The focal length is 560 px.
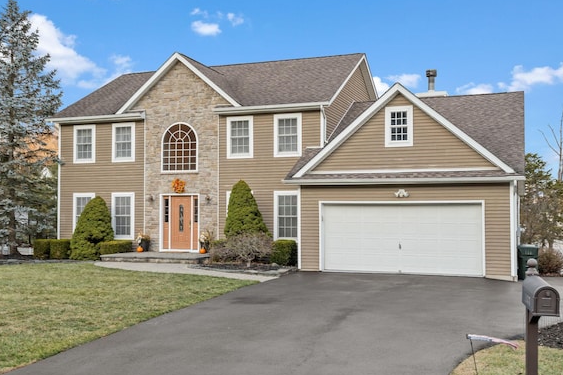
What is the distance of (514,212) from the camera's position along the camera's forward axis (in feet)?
51.7

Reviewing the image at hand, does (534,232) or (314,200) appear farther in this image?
(534,232)

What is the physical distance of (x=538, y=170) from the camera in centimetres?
2970

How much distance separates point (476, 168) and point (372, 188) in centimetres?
305

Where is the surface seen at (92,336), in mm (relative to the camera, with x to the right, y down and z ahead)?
(-2853, 2248, 8410)

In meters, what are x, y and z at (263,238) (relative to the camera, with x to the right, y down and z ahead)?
(-0.60, 1.71, 18.67)

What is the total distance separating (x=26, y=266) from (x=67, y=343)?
12763 millimetres

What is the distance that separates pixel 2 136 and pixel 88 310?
1756cm

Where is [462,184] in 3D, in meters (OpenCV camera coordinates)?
(5.23, -0.09, 16.15)

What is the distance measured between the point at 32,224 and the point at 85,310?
1774 cm

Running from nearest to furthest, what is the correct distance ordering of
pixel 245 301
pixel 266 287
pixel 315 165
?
pixel 245 301 → pixel 266 287 → pixel 315 165

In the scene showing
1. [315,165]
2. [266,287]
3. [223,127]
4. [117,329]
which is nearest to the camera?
[117,329]

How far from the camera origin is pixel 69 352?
24.9ft

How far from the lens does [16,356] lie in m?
7.32

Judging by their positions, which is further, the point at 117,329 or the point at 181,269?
the point at 181,269

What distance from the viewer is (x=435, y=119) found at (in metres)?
16.7

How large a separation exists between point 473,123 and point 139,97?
12.8 meters

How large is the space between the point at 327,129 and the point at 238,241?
18.5ft

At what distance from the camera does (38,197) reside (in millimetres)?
25496

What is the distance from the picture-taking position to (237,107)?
20.9 meters

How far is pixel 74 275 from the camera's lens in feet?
52.9

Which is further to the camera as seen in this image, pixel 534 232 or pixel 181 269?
pixel 534 232

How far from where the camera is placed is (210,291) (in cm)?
1306
